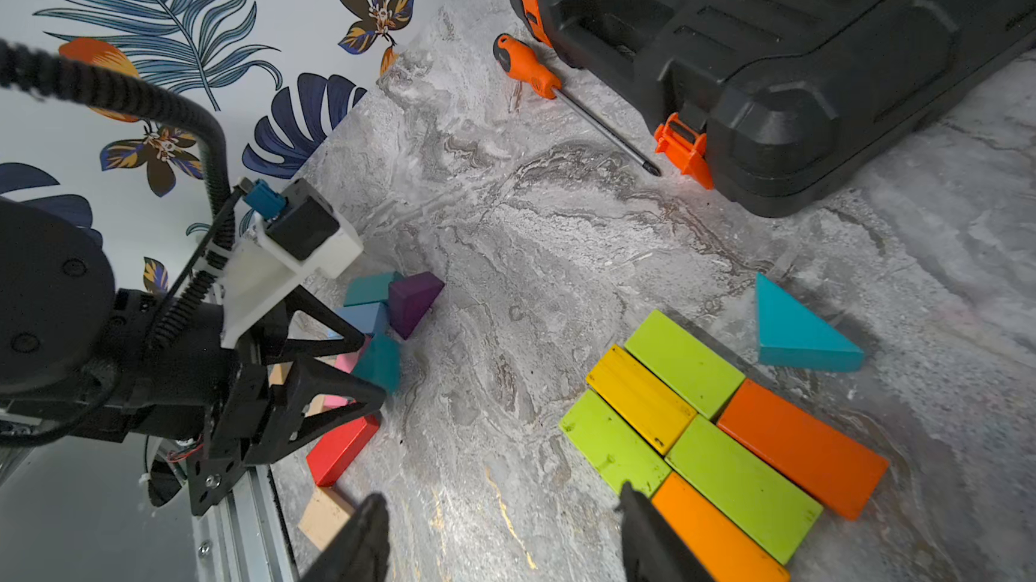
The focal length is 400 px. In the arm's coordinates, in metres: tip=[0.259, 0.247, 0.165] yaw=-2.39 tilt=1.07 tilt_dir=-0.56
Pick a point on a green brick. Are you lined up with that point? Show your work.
Green brick: pixel (770, 509)
Where the gripper would land if lowered vertically: (633, 537)
Offset right in the picture ~ 0.067 m
Offset up in the picture ~ 0.010 m
Picture right, in the arm's axes = (cos(yaw), sin(yaw)) = (cos(-2.39), sin(-2.39)) = (-0.731, -0.683)
Picture up, in the arm's axes = (-sin(yaw), cos(yaw)) = (0.683, -0.731)
Move = offset right * picture right + offset up * picture up = 0.067 * (-0.731, -0.683) + 0.010 * (0.683, -0.731) = (-0.042, -0.053) m
Goal = tip + move = (0.259, 0.247) + (-0.042, -0.053) = (0.217, 0.194) m
Distance to move = sqrt((-0.042)**2 + (-0.053)**2) = 0.068 m
Lined up (within 0.02 m)? 0.068 >= 0.02, so no
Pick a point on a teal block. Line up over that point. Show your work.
Teal block: pixel (798, 341)
Where the gripper would land if lowered vertically: (633, 537)
Offset right in the picture ~ 0.097 m
Offset up in the picture ~ 0.075 m
Picture right, in the arm's axes = (cos(yaw), sin(yaw)) = (cos(-2.39), sin(-2.39)) = (-0.731, -0.683)
Picture up, in the arm's axes = (-sin(yaw), cos(yaw)) = (0.683, -0.731)
Move = offset right * picture right + offset up * picture up = 0.097 * (-0.731, -0.683) + 0.075 * (0.683, -0.731) = (-0.020, -0.121) m
Goal = tip + move = (0.259, 0.247) + (-0.020, -0.121) = (0.239, 0.126) m
Distance to move = sqrt((-0.020)**2 + (-0.121)**2) = 0.123 m
Lined up before the move (within 0.02 m)? 0.123 >= 0.02, so no
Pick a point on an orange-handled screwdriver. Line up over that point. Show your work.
Orange-handled screwdriver: pixel (518, 61)
Where the gripper would land if lowered vertically: (633, 537)
Offset right in the picture ~ -0.046 m
Offset up in the picture ~ 0.391 m
Picture right, in the arm's axes = (cos(yaw), sin(yaw)) = (cos(-2.39), sin(-2.39)) = (-0.731, -0.683)
Picture up, in the arm's axes = (-sin(yaw), cos(yaw)) = (0.683, -0.731)
Move = offset right * picture right + offset up * picture up = -0.046 * (-0.731, -0.683) + 0.391 * (0.683, -0.731) = (0.301, -0.254) m
Goal = tip + move = (0.259, 0.247) + (0.301, -0.254) = (0.560, -0.007) m
Distance to move = sqrt(0.301**2 + (-0.254)**2) = 0.394 m
Lined up before the move (within 0.02 m)? 0.394 >= 0.02, so no
